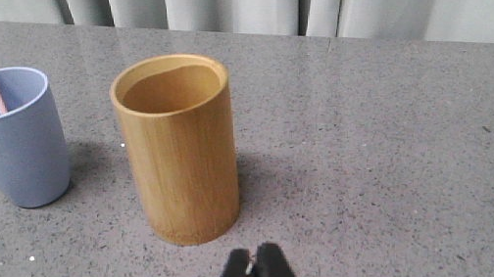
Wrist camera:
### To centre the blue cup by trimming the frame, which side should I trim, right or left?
Right.

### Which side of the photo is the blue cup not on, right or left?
Right.

